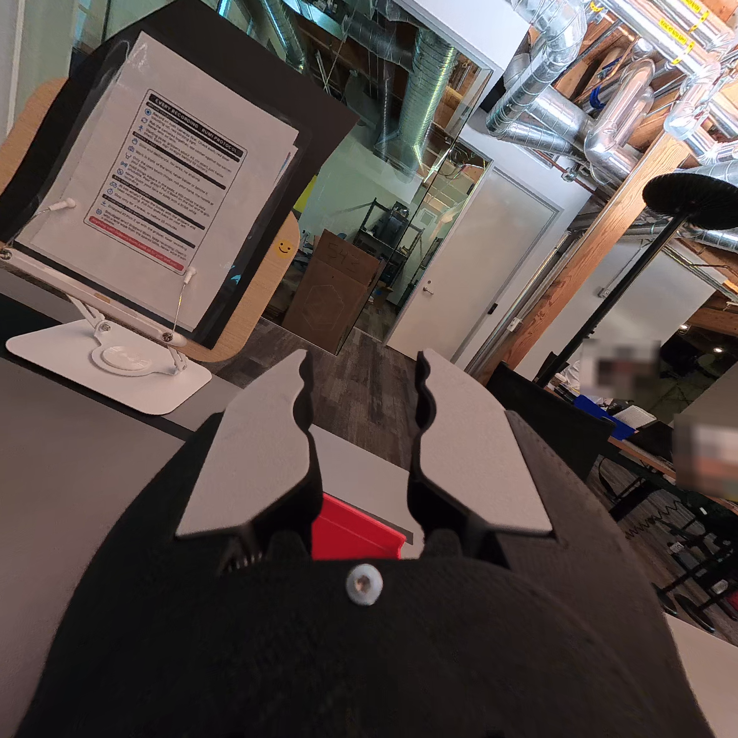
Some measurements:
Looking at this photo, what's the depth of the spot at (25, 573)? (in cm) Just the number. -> 25
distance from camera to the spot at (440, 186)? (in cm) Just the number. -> 416
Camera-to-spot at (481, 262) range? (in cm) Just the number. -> 385
